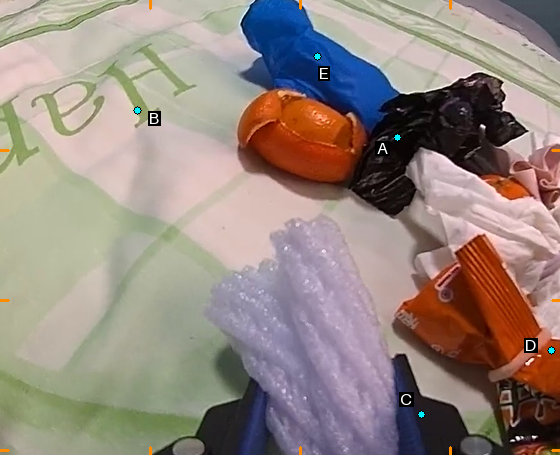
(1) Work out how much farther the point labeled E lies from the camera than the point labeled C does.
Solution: 148 mm
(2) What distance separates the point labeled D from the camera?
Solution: 120 mm
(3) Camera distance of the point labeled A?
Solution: 190 mm
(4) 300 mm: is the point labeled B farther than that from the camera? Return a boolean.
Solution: false
